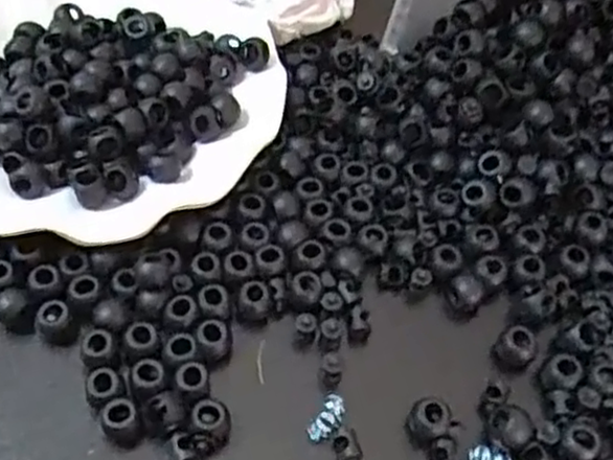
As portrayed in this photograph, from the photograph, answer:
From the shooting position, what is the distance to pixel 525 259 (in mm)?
332

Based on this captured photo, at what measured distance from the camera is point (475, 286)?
0.321 m

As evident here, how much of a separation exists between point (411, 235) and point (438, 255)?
14 millimetres

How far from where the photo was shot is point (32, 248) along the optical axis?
311 mm

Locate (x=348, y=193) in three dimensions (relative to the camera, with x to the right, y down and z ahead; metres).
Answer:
(0.019, -0.016, 0.347)

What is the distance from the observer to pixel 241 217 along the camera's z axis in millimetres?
333

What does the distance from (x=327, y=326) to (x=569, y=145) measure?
13.6cm

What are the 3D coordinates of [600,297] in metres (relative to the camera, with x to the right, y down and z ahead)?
(0.123, 0.028, 0.328)

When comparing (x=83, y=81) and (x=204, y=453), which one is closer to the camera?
(x=204, y=453)

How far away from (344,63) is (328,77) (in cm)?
1.2

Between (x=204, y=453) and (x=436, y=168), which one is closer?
(x=204, y=453)

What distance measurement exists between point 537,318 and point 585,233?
0.045m

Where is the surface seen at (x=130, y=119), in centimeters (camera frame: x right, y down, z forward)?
(-7.8, -4.9, 33.6)

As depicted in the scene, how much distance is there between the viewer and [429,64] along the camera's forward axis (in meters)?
0.366

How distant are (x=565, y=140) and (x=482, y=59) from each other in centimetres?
5.4

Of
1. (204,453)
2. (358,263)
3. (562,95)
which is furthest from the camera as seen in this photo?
(562,95)

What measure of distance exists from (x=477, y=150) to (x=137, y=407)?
18.9 cm

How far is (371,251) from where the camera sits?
1.087 feet

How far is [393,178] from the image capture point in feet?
1.161

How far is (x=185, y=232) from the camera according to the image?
12.73 inches

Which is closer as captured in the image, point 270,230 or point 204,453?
point 204,453

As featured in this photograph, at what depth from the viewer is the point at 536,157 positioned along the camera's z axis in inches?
13.53

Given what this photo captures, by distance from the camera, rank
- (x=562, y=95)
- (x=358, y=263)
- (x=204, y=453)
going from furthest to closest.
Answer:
1. (x=562, y=95)
2. (x=358, y=263)
3. (x=204, y=453)
